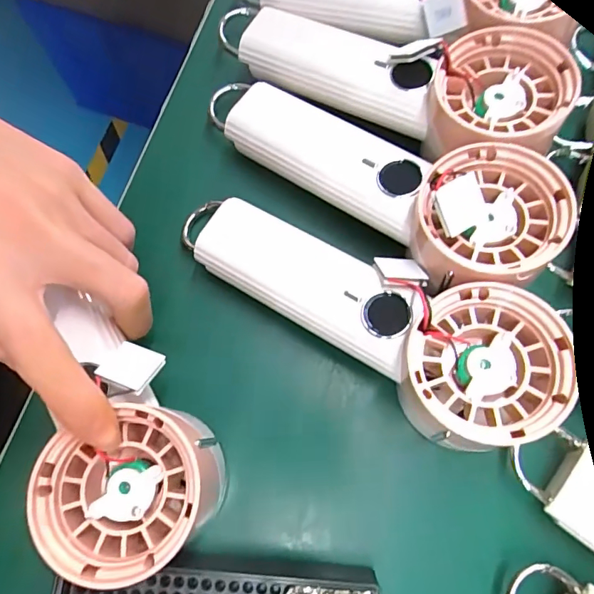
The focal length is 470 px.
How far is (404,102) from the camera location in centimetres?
24.4

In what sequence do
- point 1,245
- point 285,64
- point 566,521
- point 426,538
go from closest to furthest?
point 1,245 → point 566,521 → point 426,538 → point 285,64

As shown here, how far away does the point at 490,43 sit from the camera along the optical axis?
230 mm

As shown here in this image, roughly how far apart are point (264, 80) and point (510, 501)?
0.25 m

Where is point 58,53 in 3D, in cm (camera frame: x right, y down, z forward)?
(-54.9, -56.0, 106.8)

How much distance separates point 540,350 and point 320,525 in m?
0.13

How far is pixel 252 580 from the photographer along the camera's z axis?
7.91 inches

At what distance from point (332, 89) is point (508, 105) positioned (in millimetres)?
91

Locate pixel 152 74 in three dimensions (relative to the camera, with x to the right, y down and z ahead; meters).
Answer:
(-0.309, -0.475, 0.992)

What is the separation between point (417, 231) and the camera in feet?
0.70

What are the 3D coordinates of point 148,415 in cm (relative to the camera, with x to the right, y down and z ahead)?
(-5.7, 4.6, 17.9)

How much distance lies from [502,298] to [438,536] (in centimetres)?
11.9

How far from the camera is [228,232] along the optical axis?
23.3 centimetres

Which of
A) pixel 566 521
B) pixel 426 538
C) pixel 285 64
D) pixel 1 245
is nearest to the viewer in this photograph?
pixel 1 245

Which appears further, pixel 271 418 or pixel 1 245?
pixel 271 418

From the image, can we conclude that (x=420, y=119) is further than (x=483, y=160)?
Yes

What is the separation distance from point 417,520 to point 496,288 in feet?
0.39

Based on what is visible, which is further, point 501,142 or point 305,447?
point 305,447

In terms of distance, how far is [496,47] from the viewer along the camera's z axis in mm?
231

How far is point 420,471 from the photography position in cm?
23.0

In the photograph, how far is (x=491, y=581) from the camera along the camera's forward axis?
212mm

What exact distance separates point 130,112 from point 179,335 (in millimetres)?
1064

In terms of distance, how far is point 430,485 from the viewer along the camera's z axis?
0.23 m
